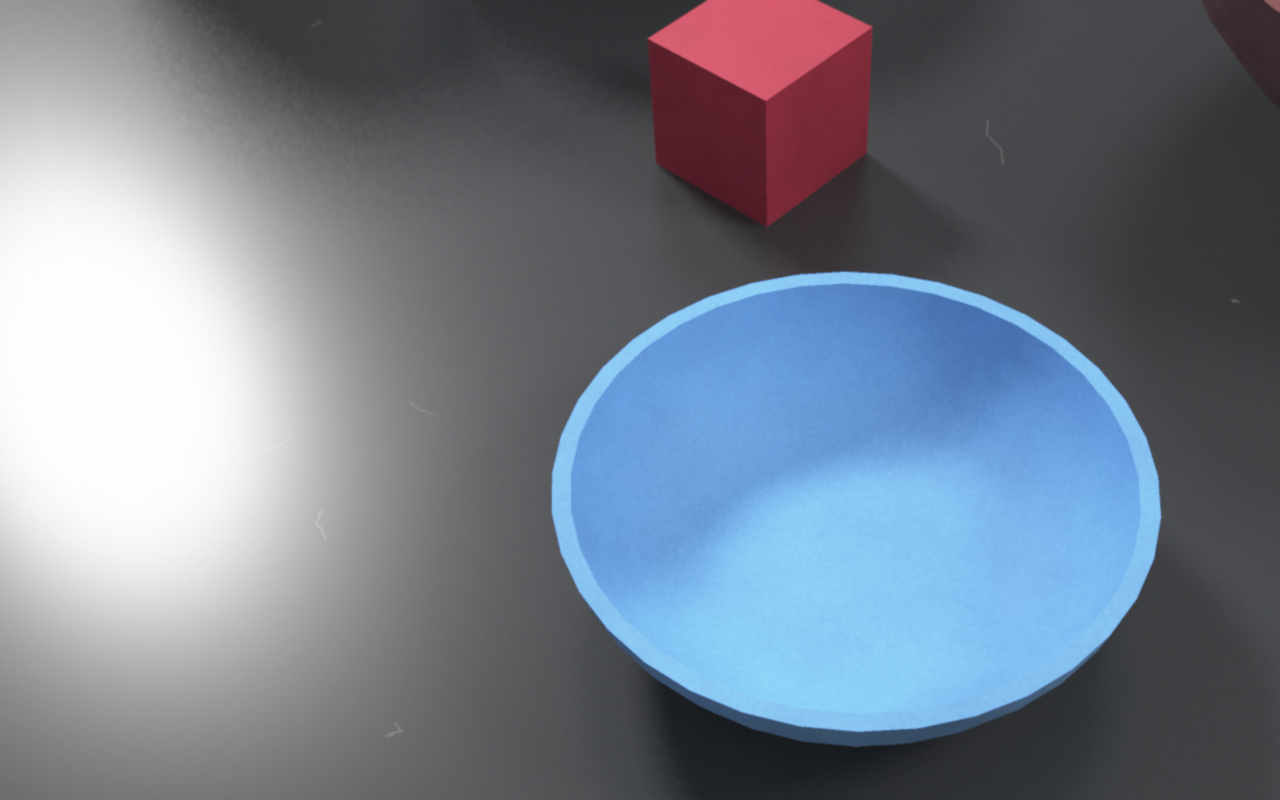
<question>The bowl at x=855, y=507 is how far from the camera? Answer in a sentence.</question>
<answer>The distance between the camera and the bowl at x=855, y=507 comes out to 306 millimetres.</answer>
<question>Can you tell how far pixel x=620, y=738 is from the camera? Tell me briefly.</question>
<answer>The camera is separated from pixel x=620, y=738 by 281 millimetres.</answer>
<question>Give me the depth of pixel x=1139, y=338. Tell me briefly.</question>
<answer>In camera coordinates, pixel x=1139, y=338 has a depth of 336 millimetres.</answer>
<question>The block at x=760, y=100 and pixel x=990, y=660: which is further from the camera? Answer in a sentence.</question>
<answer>Comparing the block at x=760, y=100 with pixel x=990, y=660, the object at greater depth is the block at x=760, y=100.</answer>
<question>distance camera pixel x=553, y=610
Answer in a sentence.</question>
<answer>The distance between the camera and pixel x=553, y=610 comes out to 300 millimetres.</answer>
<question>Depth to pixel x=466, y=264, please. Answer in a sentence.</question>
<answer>From where the picture was taken, pixel x=466, y=264 is about 362 millimetres away.</answer>
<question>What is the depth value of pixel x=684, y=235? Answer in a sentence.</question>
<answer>The distance between the camera and pixel x=684, y=235 comes out to 364 millimetres.</answer>
